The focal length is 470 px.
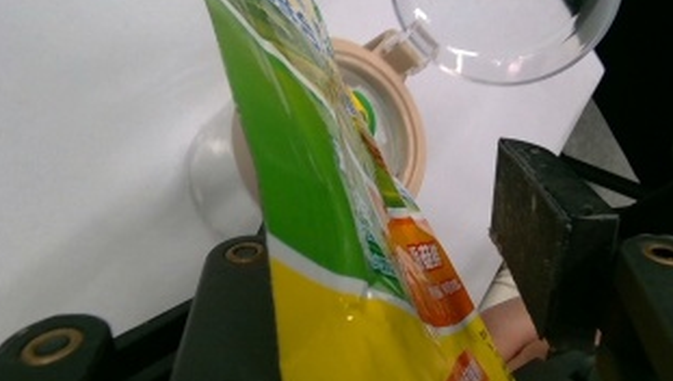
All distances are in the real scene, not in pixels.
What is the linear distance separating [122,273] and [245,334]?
0.592ft

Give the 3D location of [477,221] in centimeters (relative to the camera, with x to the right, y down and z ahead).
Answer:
(10.3, 2.3, 33.4)

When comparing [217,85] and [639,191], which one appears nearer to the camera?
[217,85]

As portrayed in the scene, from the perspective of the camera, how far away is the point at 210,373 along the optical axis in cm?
5.5

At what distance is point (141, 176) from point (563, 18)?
7.66 inches

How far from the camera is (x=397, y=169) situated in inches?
7.88

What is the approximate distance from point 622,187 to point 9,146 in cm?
146.8

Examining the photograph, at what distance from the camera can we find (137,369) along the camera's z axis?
0.071 m

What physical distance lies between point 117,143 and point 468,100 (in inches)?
9.50

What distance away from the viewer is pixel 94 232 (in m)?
0.216

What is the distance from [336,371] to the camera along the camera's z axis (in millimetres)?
53

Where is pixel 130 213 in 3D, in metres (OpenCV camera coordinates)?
(-0.094, 0.010, 0.225)

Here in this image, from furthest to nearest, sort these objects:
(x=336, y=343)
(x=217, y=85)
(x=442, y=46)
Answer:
(x=217, y=85)
(x=442, y=46)
(x=336, y=343)

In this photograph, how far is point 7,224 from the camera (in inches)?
7.95

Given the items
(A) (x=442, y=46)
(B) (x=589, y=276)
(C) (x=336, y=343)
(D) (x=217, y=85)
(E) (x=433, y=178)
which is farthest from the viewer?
(E) (x=433, y=178)

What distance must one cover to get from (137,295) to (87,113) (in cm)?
8.6

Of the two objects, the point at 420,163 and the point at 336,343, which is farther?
the point at 420,163

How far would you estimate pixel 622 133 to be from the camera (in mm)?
1273

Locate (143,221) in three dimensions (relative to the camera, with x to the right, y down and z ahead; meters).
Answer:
(-0.089, 0.014, 0.227)

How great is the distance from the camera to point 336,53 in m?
0.185

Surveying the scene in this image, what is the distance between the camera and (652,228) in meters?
0.413

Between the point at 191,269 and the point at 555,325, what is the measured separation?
7.40 inches
